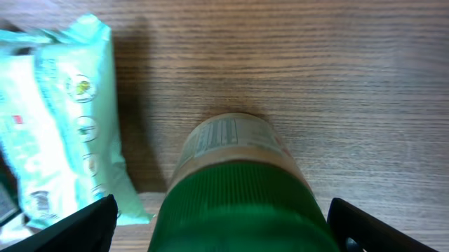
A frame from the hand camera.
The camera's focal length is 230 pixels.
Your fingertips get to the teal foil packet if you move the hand 0.08 m left, 0.01 m up and 0.03 m forward.
